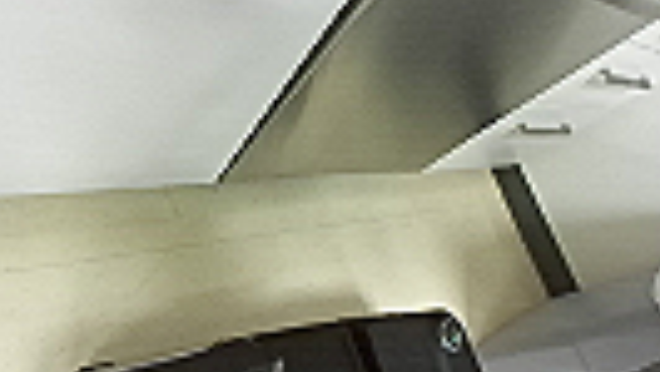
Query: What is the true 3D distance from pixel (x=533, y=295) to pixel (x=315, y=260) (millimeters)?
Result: Roughly 808 millimeters.
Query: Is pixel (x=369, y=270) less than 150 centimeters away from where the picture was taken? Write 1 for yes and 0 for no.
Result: 1
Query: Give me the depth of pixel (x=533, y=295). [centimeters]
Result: Roughly 144.1 centimeters.
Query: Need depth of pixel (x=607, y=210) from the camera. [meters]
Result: Roughly 1.289 meters.
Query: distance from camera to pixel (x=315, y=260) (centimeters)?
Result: Roughly 108.0 centimeters.
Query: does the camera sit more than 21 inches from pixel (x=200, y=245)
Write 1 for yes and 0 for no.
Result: 1
